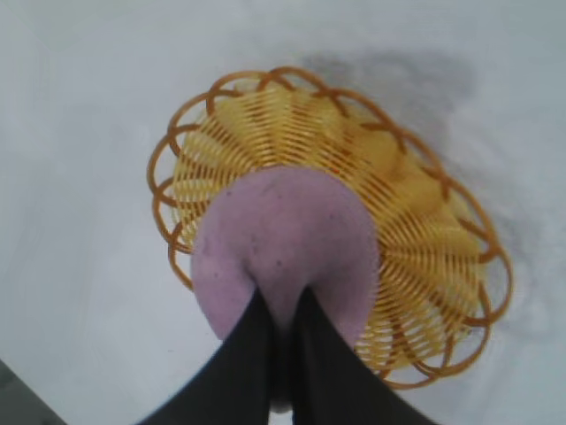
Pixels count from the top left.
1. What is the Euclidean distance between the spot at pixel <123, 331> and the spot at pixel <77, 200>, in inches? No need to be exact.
3
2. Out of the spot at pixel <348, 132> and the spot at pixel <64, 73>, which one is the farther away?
spot at pixel <64, 73>
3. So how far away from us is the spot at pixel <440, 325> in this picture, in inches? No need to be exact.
8
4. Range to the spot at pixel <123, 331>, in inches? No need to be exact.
11
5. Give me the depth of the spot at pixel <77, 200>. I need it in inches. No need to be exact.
11
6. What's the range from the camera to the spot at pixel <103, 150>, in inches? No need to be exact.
10
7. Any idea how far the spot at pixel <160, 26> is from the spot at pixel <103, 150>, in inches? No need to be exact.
3
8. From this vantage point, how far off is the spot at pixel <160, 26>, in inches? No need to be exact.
10
